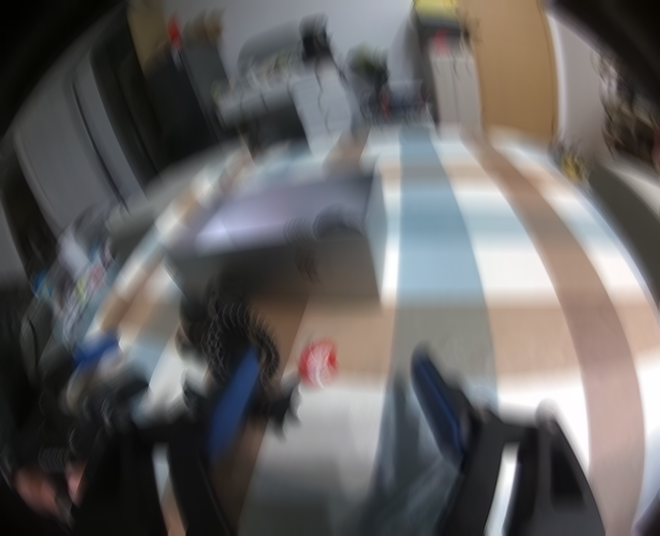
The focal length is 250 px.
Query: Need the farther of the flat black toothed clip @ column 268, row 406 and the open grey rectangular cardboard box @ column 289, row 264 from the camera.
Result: The open grey rectangular cardboard box.
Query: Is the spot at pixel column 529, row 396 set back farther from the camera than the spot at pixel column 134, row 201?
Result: No.
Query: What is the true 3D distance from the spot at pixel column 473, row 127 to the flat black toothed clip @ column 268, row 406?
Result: 171 cm.
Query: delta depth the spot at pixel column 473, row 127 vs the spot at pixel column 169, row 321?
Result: 95 cm.
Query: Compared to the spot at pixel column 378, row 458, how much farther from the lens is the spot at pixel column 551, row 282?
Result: 4 cm.
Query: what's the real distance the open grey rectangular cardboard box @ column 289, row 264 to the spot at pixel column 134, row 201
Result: 330 cm.
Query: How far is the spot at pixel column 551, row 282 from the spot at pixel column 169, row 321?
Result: 34 cm.
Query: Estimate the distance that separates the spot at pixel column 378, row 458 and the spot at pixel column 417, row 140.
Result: 49 cm.
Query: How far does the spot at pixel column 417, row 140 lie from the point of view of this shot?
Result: 41 cm.
